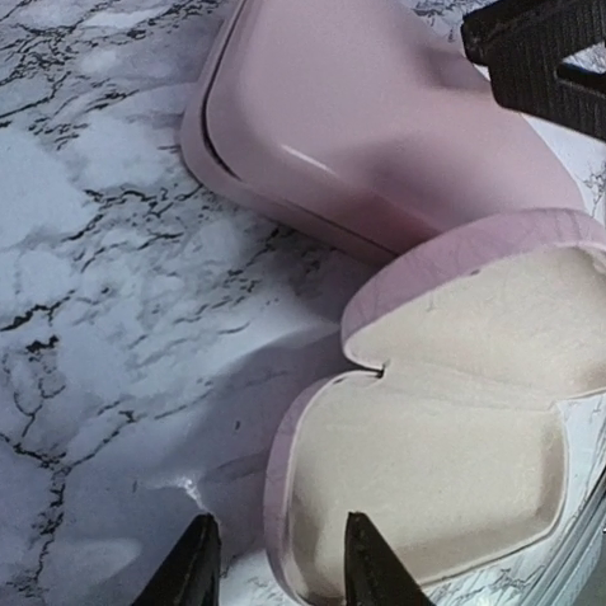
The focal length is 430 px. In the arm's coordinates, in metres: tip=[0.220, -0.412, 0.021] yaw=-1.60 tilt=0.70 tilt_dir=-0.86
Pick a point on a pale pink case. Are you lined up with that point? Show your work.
Pale pink case: at (518, 313)
Spot straight below the gripper: (281, 533)
Gap right in the picture ≈ 0.056 m
Gap up in the picture ≈ 0.052 m
Picture right, in the arm's axes = (cos(yaw), sin(yaw)) = (cos(-1.60), sin(-1.60)) = (-0.029, -1.000)
Picture up, in the arm's axes = (-sin(yaw), cos(yaw)) = (1.000, -0.029)
Move = gap right × picture right + gap up × picture up = 0.056 × (-0.029, -1.000) + 0.052 × (1.000, -0.029) = (0.050, -0.058) m
Target = tip + move = (0.220, -0.412) + (0.050, -0.058) = (0.270, -0.470) m
Length of the move = √(0.050² + (-0.058)²) = 0.077 m
Lined up (within 0.02 m)? 0.077 ≥ 0.02, so no
